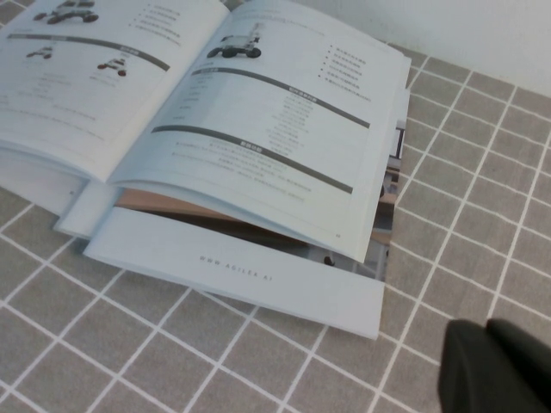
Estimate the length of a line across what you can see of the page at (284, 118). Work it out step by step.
True size ≈ 20.0 cm
Edges: (181, 86), (389, 151)
Size in pixels = √((389 − 181)² + (151 − 86)²) = 218 px
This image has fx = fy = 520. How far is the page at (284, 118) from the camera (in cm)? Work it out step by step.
Distance = focal length × true size / size in pixels = 520 × 20.0 / 218 = 47.7 cm
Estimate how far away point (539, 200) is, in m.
0.469
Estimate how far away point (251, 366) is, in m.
0.344
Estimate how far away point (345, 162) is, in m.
0.448
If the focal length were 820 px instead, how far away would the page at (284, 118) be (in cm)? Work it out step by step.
Distance = focal length × true size / size in pixels = 820 × 20.0 / 218 = 75.2 cm
